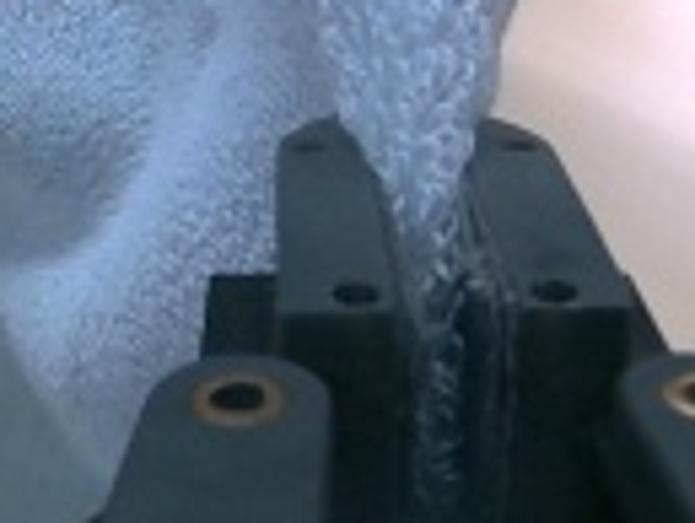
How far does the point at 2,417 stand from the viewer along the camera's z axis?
0.368 m

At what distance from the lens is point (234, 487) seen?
2.55 inches

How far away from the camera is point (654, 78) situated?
440mm

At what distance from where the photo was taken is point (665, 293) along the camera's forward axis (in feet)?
1.213

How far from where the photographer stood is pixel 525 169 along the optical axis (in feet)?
0.329

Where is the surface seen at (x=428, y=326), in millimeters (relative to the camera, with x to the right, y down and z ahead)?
(6, 5, 94)

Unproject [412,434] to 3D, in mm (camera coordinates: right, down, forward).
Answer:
(5, 13, 89)

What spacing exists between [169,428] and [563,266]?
31 mm

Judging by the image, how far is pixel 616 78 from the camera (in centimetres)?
44.4

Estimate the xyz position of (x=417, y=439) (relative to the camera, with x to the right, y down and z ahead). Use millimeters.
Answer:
(5, 13, 91)

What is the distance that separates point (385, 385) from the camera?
8.1 centimetres

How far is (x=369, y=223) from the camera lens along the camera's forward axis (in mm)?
91

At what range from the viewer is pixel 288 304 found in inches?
3.18
